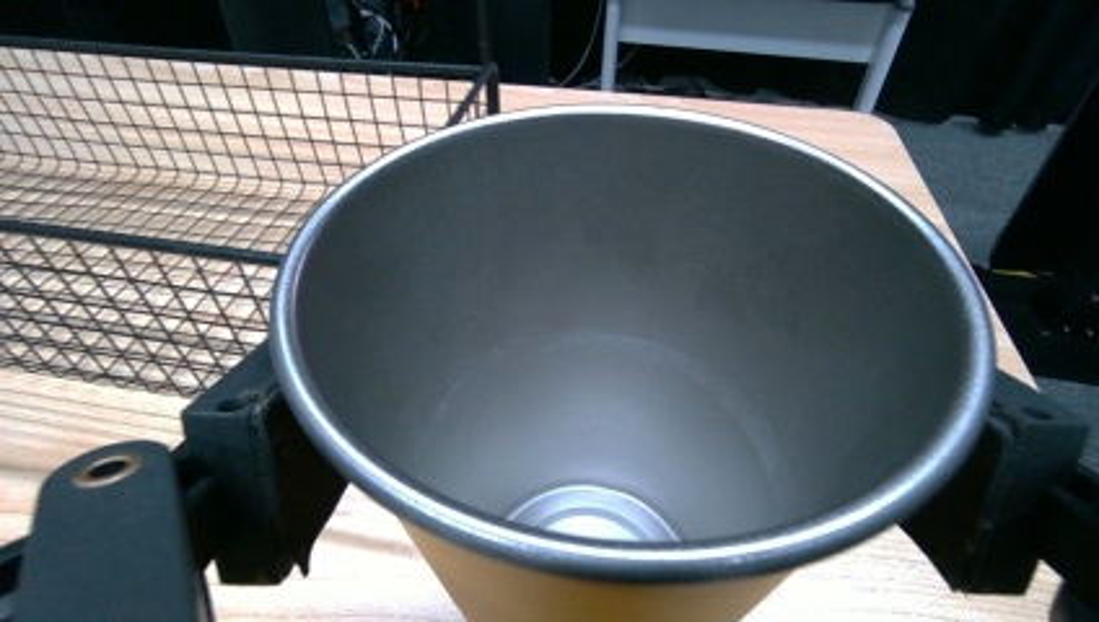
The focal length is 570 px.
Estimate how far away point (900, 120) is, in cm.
176.5
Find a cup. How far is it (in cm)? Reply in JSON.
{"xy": [636, 361], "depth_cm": 12.6}
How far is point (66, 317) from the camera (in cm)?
23.7
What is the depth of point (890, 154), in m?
0.338
